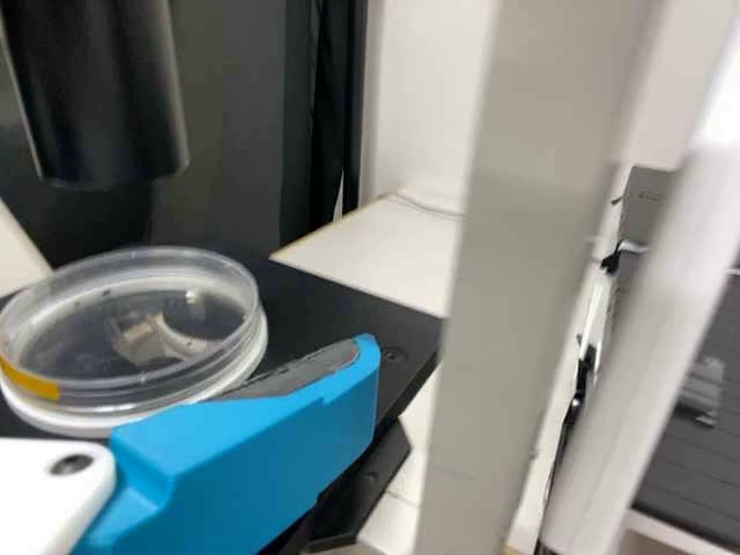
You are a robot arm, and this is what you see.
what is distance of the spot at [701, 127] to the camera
Approximately 15.3 centimeters.
